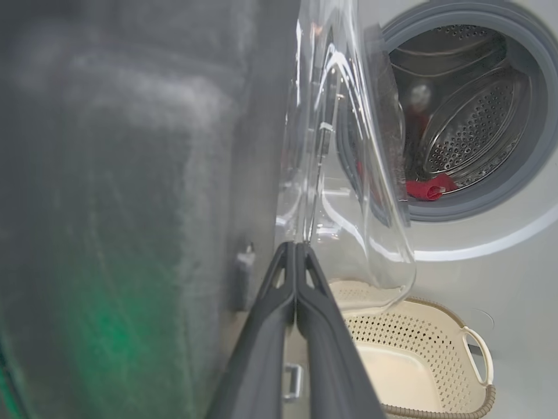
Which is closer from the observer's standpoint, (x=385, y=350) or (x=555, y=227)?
(x=555, y=227)

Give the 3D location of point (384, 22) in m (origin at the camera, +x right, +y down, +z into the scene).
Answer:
(0.140, -0.249, 0.361)

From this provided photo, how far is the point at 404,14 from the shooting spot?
1.146 ft

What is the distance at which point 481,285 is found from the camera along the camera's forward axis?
0.487 metres

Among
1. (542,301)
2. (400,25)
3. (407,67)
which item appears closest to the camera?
(400,25)

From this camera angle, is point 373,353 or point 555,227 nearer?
point 555,227

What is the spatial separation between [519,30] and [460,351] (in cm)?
49.3

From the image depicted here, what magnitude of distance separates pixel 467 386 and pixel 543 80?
46.7 cm

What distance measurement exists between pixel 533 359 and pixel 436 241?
1.303 feet

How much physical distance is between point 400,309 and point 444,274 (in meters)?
0.108

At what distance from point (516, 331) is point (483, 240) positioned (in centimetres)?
22.5

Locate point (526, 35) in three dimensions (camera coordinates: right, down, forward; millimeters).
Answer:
(303, -214, 312)

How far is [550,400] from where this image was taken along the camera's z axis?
1.643 feet

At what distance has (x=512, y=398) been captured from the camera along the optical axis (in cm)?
50.3

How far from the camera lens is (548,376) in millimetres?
543

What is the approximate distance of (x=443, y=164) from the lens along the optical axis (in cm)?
68.2

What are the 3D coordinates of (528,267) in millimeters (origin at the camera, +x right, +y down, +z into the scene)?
(420, 99, 444)

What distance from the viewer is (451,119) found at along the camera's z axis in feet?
2.075

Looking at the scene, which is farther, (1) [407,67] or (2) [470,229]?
(1) [407,67]

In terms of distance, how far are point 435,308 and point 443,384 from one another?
133 millimetres

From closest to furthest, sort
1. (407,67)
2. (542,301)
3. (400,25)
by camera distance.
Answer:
(400,25) < (542,301) < (407,67)

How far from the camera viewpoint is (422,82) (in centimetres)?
62.3

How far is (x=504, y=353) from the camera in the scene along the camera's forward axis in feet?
1.909
